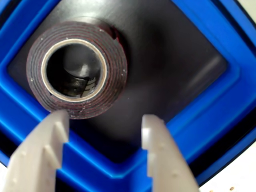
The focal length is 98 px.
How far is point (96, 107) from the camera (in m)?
0.12
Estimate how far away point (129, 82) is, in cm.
14.7
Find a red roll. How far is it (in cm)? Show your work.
Position in the image: (114, 68)
Edges: (29, 51), (124, 86)
Apparent size = sqrt((124 - 29)^2 + (86 - 51)^2) = 101 px
Actual size ≈ 11.5 cm
Depth = focal length * actual size / apparent size = 98 * 11.5 / 101 = 11.2 cm
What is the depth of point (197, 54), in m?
0.14
